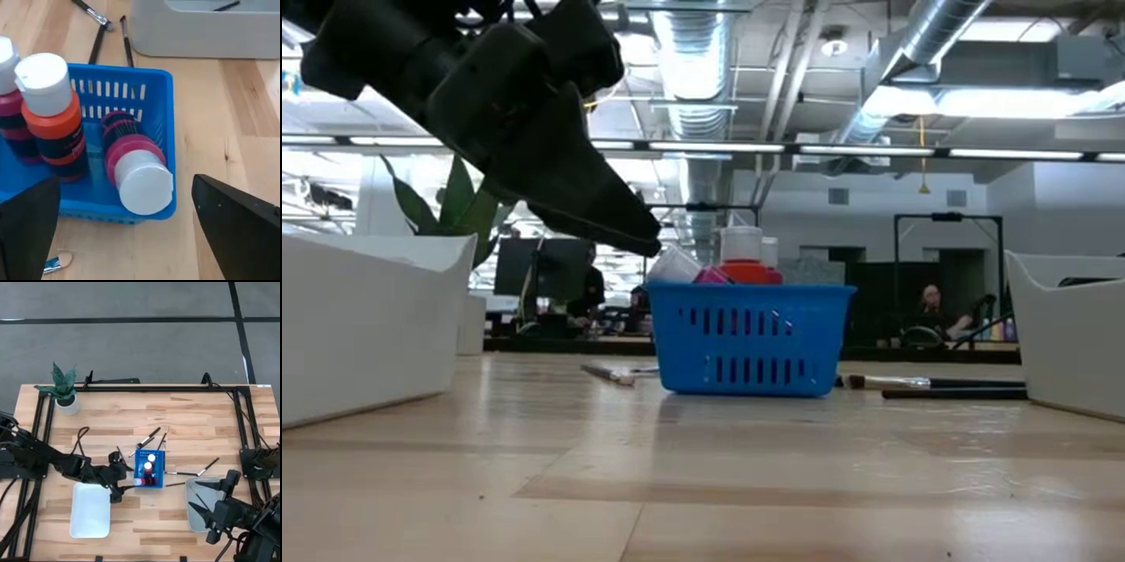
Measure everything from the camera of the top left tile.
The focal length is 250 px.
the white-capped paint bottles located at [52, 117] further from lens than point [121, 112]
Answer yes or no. No
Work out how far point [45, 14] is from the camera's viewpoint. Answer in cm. Roughly 33.3 centimeters
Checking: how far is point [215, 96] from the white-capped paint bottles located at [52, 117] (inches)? Roughly 7.2 inches
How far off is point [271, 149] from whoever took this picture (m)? Roughly 0.234 meters
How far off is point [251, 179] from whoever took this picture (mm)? Roughly 214 millimeters
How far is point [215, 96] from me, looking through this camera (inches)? Roughly 10.5 inches
